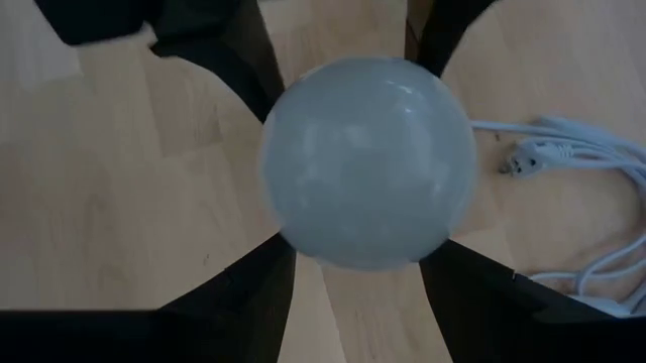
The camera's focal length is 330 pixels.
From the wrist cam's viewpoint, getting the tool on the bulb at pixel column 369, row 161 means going up.
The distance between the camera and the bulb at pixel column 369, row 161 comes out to 7.3 cm.
